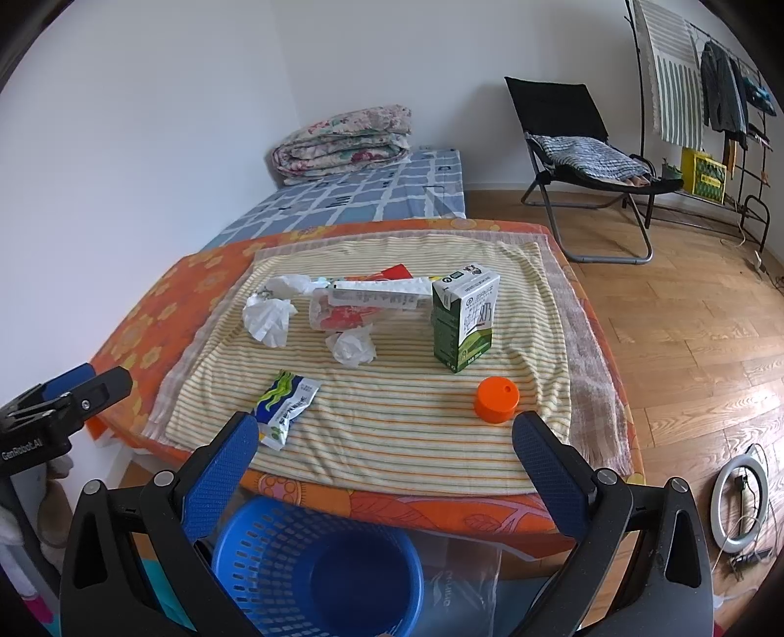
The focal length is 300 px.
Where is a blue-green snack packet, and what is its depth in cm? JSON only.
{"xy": [289, 394], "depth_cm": 34.1}
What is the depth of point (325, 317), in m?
0.382
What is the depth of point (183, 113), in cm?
76.5
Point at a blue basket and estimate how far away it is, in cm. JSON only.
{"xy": [303, 571], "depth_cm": 38.8}
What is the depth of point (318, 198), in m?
1.091
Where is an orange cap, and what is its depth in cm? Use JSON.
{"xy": [496, 399], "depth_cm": 27.7}
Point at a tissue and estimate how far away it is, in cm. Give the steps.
Location: (352, 348)
Endpoints: (332, 353), (373, 343)
Size in pixels = √((373 − 332)² + (353 − 343)²) = 42 px
Actual size ≈ 5.0 cm
Depth = focal length × actual size ÷ size in pixels = 300 × 5.0 ÷ 42 = 35.7 cm
